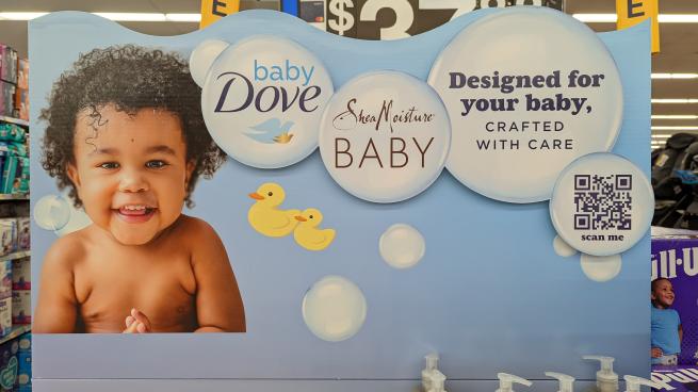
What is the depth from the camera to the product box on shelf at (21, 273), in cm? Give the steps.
Edge pixels: (21, 258), (22, 290)
Real size across the view ≈ 19.6 cm
Size in the image = √((22 - 21)² + (290 - 258)²) = 32 px
Focal length ≈ 530 px
Distance from the camera = focal length · real size / size in the image = 530 · 19.6 / 32 = 324.6 cm
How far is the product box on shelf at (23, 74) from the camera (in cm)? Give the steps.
Edge pixels: (23, 58), (22, 89)
Real size across the view ≈ 19.8 cm
Size in the image = √((23 - 22)² + (89 - 58)²) = 31 px
Distance from the camera = focal length · real size / size in the image = 530 · 19.8 / 31 = 338.5 cm
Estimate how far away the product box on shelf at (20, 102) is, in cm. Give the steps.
Edge pixels: (21, 88), (21, 119)
Real size across the view ≈ 20.2 cm
Size in the image = 119 - 88 = 31 px
Distance from the camera = focal length · real size / size in the image = 530 · 20.2 / 31 = 345.4 cm
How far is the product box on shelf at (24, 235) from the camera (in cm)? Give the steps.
Edge pixels: (23, 217), (23, 250)
Real size across the view ≈ 20.4 cm
Size in the image = 250 - 217 = 33 px
Distance from the camera = focal length · real size / size in the image = 530 · 20.4 / 33 = 327.6 cm
